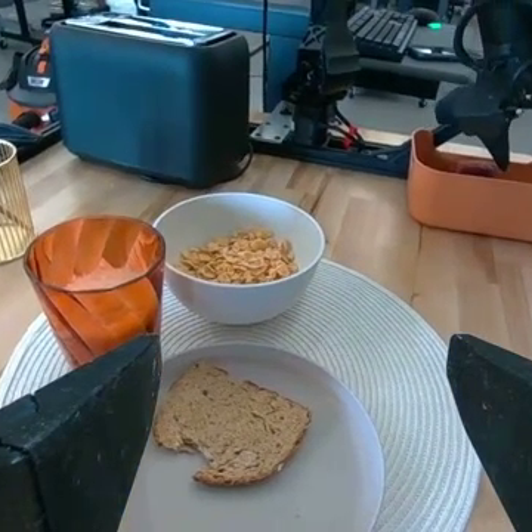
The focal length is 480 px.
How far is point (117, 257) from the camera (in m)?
0.36
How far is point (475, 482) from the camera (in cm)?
31.4
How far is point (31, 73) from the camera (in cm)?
223.4
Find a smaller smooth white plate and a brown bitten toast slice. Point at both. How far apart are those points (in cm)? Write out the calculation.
Smaller smooth white plate: at (322, 495), depth ≈ 29.9 cm
Brown bitten toast slice: at (226, 418), depth ≈ 33.0 cm
Gap in the image plane ≈ 7.3 cm
Depth gap = 33.0 − 29.9 = 3.1 cm
Total distance = √(gap in the image plane² + depth gap²) = √(7.3² + 3.1²) = 7.9 cm
